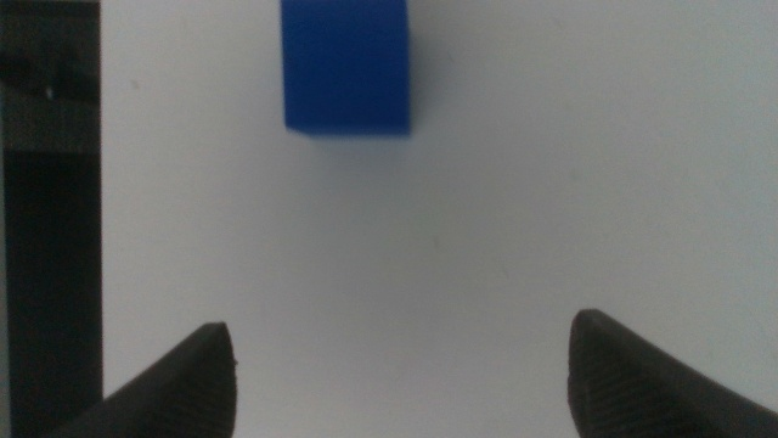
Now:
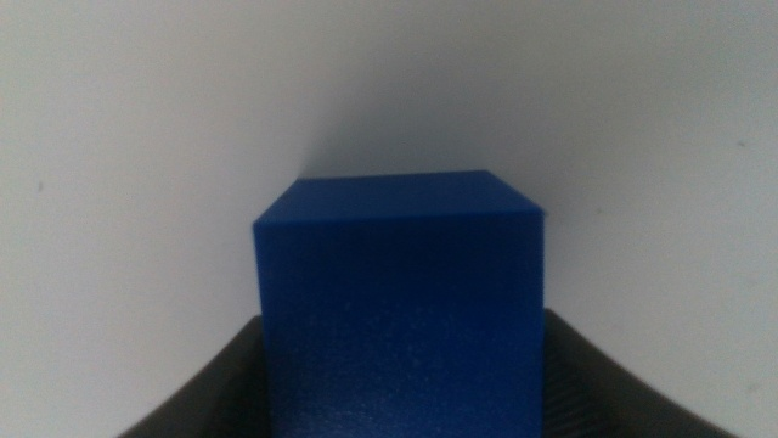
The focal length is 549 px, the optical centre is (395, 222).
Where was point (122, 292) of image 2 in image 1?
[216, 107]
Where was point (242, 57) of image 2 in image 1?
out of view
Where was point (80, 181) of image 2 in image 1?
[202, 42]
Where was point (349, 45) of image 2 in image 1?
out of view
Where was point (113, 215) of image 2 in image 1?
[217, 62]
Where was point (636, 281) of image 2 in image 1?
[507, 120]
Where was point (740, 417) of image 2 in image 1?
[572, 212]
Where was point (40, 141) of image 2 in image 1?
[184, 19]
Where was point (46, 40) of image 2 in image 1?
out of view
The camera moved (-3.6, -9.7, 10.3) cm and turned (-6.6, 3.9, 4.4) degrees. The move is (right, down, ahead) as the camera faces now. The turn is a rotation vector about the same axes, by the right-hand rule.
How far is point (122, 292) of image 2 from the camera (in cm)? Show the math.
In image 1: (216, 107)
Lens distortion: small
Corrected for the turn = (216, 107) rotated by (6.6, -3.9, -4.4) degrees = (156, 52)
Parallax in y = 52 − 292 = -240 px
Pixels from centre = 52 − 222 = -170 px
Depth = (focal length × move down − pixels from centre × move ahead) ÷ parallax = (549 × (-9.7) − (-170) × 10.3) ÷ (-240) = (-5325.3 − (-1751)) ÷ (-240) = -3574.3 ÷ (-240) = 14.9 cm
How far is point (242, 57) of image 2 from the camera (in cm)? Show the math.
In image 1: out of view, so can't triangulate
Depth by eye ≈ 14.0 cm
